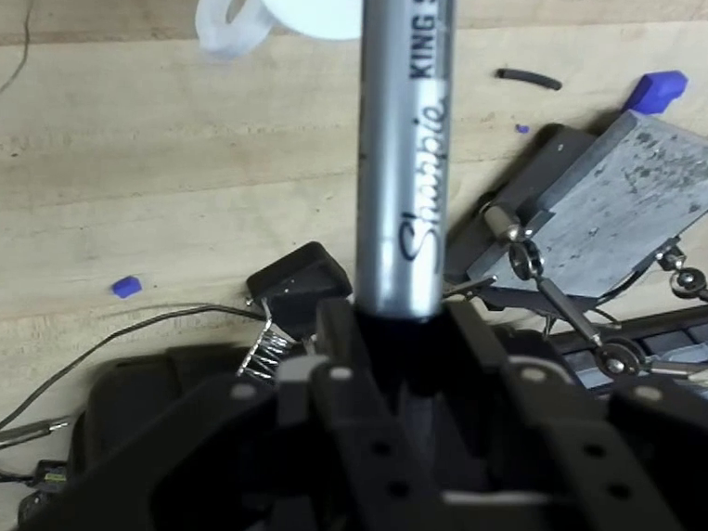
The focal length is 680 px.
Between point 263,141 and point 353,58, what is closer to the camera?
point 353,58

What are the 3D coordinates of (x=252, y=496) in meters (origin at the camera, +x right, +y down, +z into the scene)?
(-0.018, 0.041, 0.119)

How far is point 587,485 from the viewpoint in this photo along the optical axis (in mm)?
94

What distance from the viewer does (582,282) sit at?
56.4 centimetres

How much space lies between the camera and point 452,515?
3.34 inches

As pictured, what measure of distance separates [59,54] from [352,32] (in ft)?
0.438

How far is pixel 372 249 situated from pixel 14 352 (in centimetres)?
33.9

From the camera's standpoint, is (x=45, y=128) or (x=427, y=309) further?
(x=45, y=128)

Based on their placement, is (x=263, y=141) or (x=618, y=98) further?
(x=618, y=98)

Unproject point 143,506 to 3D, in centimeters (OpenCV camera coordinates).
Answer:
(-2.8, 3.2, 8.8)

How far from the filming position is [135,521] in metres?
0.086

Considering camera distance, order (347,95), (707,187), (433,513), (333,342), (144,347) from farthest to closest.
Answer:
1. (707,187)
2. (144,347)
3. (347,95)
4. (333,342)
5. (433,513)

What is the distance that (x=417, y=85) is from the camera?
15.2 centimetres

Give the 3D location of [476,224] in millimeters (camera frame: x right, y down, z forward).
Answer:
(80, -27, 463)

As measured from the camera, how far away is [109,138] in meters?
0.311

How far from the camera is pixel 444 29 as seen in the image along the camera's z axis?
5.98 inches

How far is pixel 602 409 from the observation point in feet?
0.406

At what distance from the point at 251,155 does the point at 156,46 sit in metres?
0.084

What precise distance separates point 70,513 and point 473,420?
8.5cm

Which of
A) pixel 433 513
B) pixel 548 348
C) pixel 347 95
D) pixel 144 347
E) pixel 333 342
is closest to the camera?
pixel 433 513

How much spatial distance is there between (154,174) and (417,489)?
0.928ft

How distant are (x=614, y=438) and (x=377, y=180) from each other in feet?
0.248

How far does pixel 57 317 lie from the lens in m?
0.398
